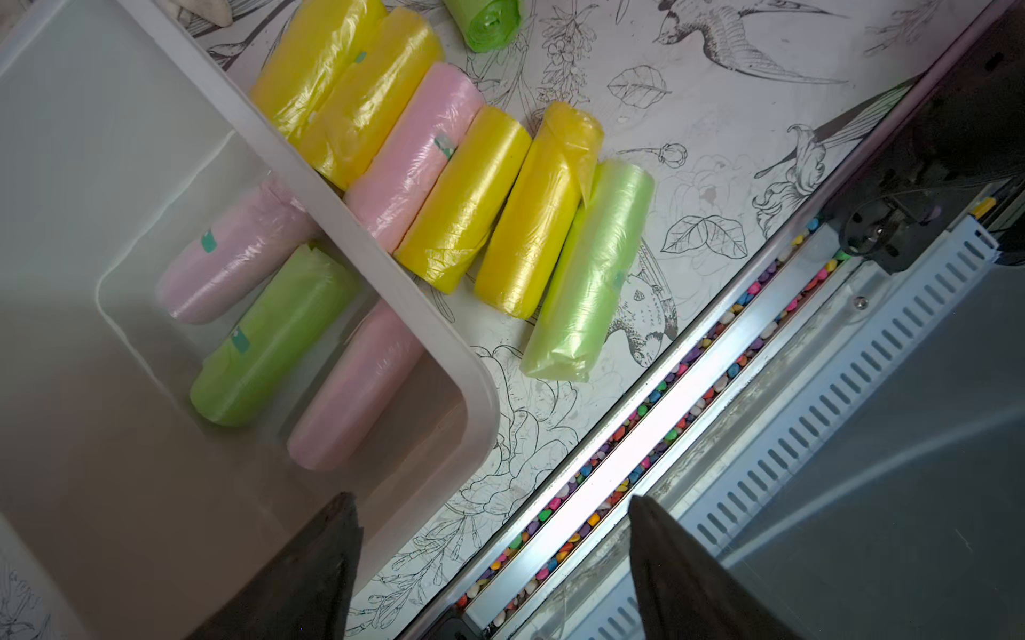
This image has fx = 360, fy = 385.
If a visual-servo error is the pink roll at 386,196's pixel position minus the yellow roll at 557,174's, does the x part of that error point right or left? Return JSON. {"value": "left"}
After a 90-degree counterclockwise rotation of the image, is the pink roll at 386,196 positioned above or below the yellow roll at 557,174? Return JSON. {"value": "below"}
